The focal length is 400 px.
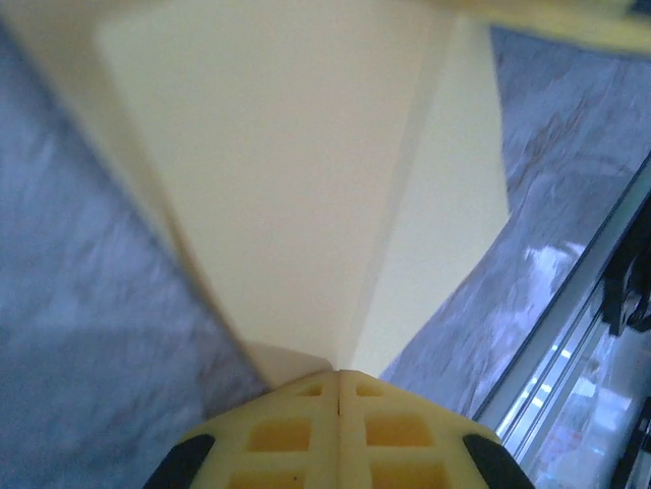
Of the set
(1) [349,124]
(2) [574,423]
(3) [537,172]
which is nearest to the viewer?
(1) [349,124]

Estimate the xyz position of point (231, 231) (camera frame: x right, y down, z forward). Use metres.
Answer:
(-0.017, -0.002, 0.067)

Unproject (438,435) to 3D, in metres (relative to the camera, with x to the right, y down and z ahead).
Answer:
(0.017, 0.030, 0.063)

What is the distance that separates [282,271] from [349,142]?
29 millimetres

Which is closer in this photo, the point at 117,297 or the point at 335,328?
the point at 117,297

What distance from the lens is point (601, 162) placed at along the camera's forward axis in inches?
7.48

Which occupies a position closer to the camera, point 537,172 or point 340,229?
point 340,229

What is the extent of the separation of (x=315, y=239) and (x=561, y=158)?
0.410ft

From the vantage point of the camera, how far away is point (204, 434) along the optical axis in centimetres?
6.4

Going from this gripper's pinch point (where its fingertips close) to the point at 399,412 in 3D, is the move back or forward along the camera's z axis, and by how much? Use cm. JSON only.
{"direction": "back", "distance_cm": 2.2}

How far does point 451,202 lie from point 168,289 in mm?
78

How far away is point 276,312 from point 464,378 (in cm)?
9.5

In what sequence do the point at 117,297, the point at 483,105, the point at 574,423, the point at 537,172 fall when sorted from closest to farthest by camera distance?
the point at 117,297, the point at 483,105, the point at 537,172, the point at 574,423

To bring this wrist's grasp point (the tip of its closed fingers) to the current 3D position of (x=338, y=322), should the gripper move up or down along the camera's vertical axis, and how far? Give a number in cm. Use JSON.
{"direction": "up", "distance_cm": 1.8}

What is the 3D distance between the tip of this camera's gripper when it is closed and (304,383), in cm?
1.4

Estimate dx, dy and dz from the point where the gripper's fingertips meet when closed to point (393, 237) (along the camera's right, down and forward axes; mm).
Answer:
(14, -37, 4)

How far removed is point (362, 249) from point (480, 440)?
0.144 ft

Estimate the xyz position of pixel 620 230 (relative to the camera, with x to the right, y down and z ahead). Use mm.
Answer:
(183, -9, 248)

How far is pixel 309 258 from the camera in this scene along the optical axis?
0.262ft

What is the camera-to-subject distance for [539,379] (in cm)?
21.0

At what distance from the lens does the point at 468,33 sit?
97 mm

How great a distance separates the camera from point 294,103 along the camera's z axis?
69mm

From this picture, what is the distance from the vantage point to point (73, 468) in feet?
0.193

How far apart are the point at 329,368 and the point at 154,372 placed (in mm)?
41

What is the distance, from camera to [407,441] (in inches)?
2.85

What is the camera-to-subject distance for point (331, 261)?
84 mm
